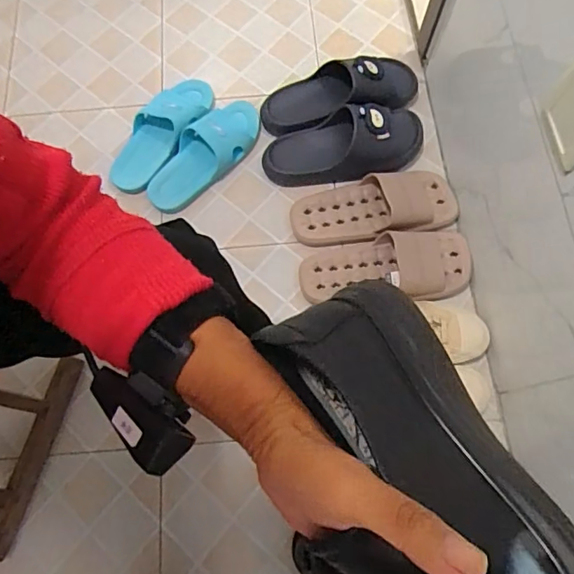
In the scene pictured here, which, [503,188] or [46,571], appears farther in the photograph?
[503,188]

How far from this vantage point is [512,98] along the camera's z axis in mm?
852

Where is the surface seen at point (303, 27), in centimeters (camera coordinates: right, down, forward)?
(3.3, -53.0, 99.6)

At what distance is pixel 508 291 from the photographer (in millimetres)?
792

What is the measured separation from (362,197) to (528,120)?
29.9cm

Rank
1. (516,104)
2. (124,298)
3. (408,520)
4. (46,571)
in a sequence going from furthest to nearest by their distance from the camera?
(516,104), (46,571), (124,298), (408,520)

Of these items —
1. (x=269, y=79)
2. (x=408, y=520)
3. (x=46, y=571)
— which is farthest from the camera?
(x=269, y=79)

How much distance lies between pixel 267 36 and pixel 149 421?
90.4 cm

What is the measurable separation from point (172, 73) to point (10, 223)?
798mm

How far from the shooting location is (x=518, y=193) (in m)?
0.850

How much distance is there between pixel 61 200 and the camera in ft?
0.974

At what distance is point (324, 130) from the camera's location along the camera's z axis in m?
0.879

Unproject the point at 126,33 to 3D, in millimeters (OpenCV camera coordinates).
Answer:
(-341, -539, 1025)

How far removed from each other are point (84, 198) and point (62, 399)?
544mm

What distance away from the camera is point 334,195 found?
2.821 feet

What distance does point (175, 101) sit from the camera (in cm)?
90.5

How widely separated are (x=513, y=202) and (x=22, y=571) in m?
0.924

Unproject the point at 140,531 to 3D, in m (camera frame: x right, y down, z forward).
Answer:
(-0.207, 0.343, 0.736)

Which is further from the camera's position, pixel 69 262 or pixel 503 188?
pixel 503 188

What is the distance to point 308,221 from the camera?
0.851 m

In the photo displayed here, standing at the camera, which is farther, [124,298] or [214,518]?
[214,518]

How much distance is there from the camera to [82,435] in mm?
762

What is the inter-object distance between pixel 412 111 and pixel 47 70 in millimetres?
747
